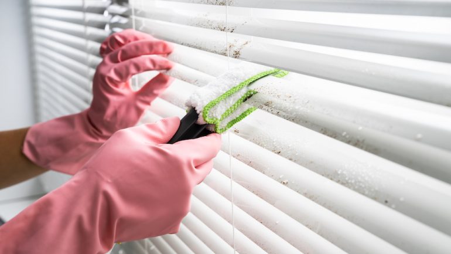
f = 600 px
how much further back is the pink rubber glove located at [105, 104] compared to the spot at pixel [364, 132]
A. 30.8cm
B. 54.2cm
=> A
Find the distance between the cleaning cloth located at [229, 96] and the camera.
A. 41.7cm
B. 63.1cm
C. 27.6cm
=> B
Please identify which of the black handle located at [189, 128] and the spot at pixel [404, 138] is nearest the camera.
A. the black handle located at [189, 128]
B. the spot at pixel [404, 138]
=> B
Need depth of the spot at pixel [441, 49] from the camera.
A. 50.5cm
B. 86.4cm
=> A
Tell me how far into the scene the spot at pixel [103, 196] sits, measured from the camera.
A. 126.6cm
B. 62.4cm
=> B
